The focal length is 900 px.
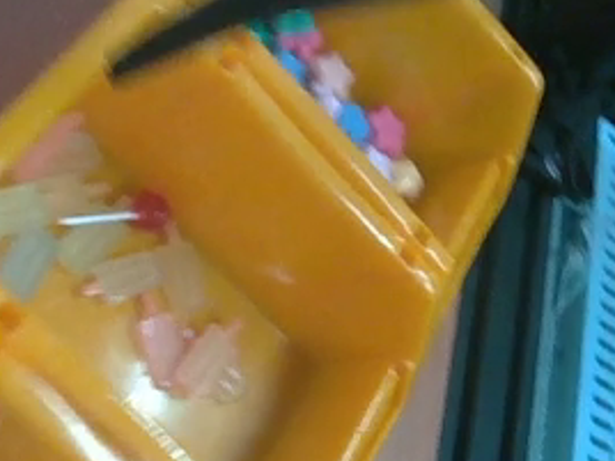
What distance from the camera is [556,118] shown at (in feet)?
1.67

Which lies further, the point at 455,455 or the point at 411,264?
the point at 455,455

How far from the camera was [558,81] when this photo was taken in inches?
20.45

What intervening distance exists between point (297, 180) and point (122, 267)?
74 millimetres

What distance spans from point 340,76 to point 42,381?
0.723ft

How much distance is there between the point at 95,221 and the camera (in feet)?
1.05

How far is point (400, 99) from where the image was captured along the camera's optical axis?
15.93 inches

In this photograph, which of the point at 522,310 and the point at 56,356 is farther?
the point at 522,310

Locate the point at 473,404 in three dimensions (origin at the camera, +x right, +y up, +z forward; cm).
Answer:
(7.6, -8.1, 42.1)

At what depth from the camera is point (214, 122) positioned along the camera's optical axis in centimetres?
29.6

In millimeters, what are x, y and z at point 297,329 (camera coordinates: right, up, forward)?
(-5, -39, 354)

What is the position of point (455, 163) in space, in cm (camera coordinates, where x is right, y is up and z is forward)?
(6.5, 2.9, 41.0)

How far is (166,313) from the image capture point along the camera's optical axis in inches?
12.96

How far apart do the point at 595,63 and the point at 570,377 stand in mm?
174

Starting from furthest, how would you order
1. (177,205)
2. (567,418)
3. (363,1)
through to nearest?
(567,418)
(177,205)
(363,1)

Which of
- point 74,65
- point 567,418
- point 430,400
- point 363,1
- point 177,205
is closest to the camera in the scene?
point 363,1

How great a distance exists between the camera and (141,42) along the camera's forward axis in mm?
193

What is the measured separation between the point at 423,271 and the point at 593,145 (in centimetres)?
26.5

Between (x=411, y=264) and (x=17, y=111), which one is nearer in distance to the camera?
(x=17, y=111)

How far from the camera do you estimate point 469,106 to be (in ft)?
1.29

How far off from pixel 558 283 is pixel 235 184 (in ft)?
0.77

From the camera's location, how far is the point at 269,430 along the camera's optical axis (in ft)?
1.12
